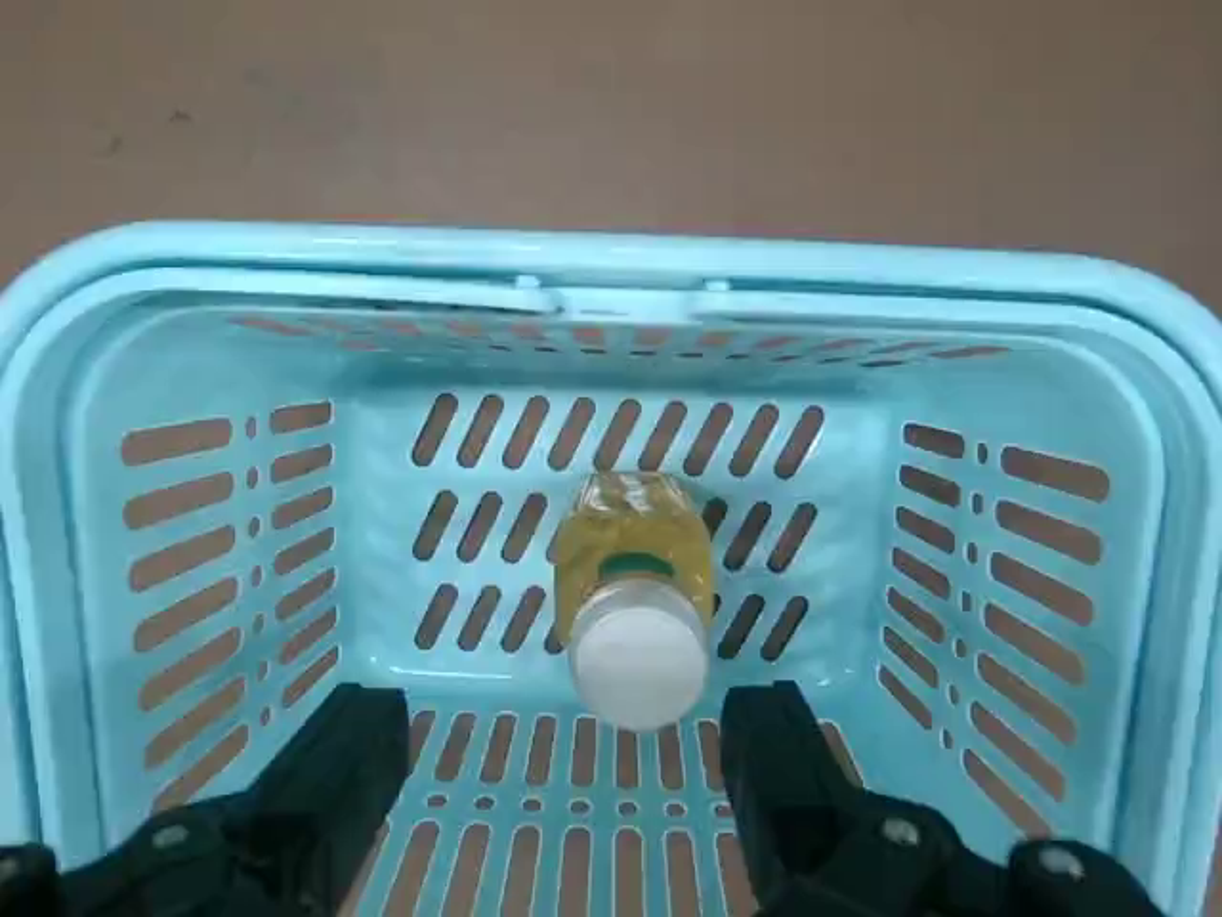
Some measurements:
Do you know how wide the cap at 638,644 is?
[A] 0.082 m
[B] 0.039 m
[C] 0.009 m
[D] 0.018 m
B

